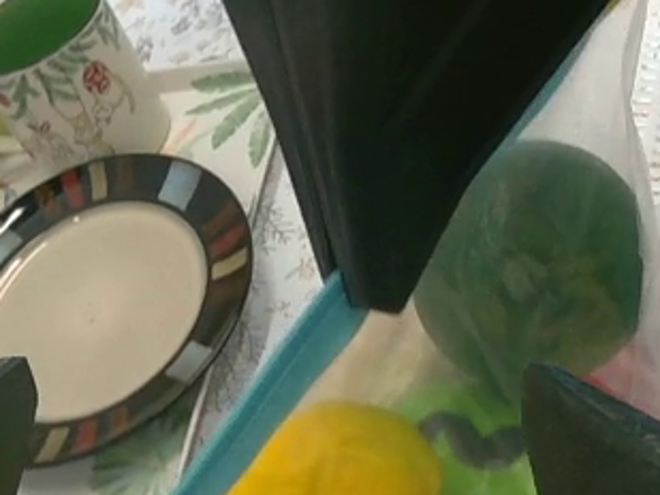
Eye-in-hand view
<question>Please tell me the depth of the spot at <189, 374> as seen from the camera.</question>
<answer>approx. 17.3 inches</answer>
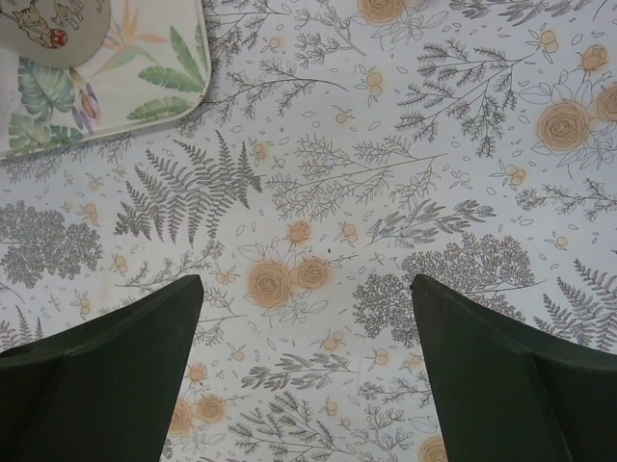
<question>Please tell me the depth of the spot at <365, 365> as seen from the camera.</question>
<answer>approx. 13.5 inches</answer>
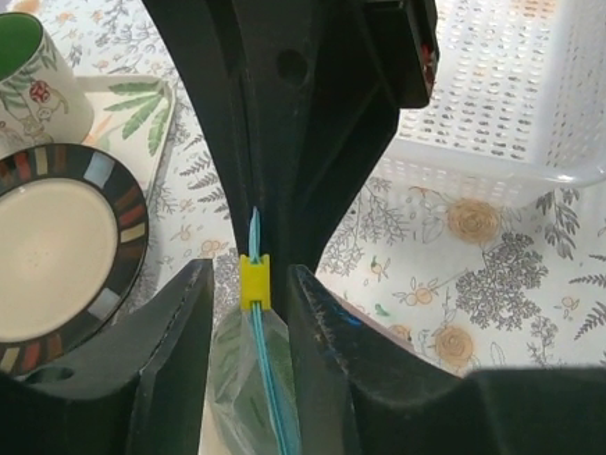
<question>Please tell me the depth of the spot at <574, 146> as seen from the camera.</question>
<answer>approx. 15.9 inches</answer>
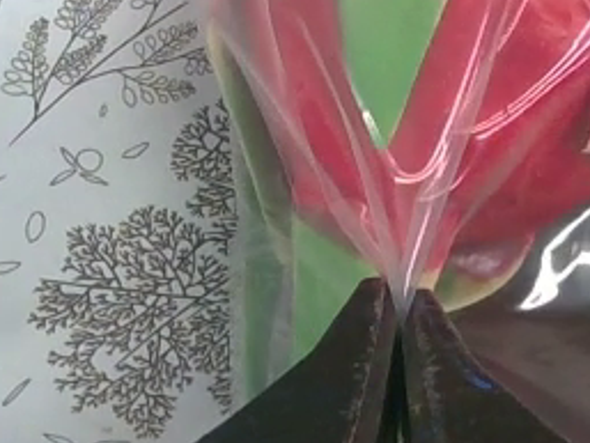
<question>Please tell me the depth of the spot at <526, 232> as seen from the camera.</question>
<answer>approx. 5.9 inches</answer>
